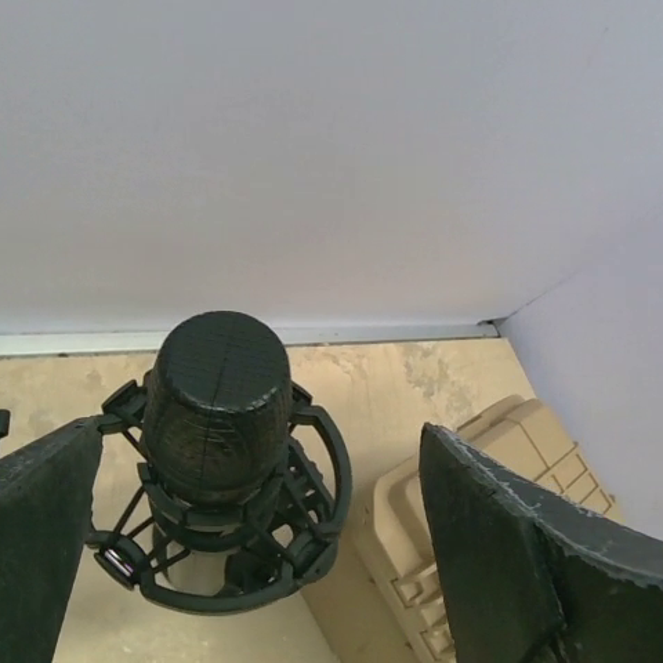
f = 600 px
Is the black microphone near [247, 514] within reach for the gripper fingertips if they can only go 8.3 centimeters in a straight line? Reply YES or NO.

YES

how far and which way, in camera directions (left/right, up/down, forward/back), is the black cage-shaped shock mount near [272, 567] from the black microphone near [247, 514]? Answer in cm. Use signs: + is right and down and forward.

[0.8, 2.1, 1.1]

